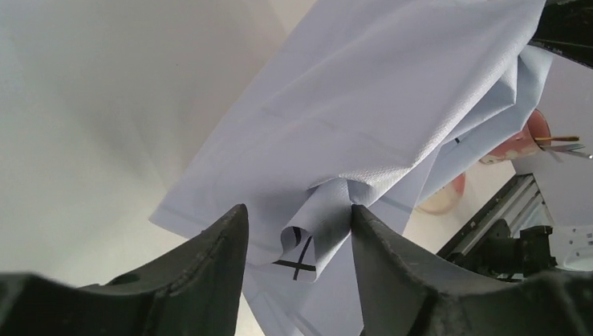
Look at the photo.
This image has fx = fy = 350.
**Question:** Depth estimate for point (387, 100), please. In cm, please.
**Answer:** Approximately 16.3 cm

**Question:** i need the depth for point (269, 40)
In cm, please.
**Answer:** Approximately 49.8 cm

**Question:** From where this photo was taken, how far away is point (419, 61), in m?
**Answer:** Approximately 0.168 m

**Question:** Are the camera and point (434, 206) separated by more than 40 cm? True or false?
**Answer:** True

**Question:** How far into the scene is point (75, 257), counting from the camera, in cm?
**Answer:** Approximately 31.8 cm

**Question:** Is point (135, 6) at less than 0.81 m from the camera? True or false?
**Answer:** True

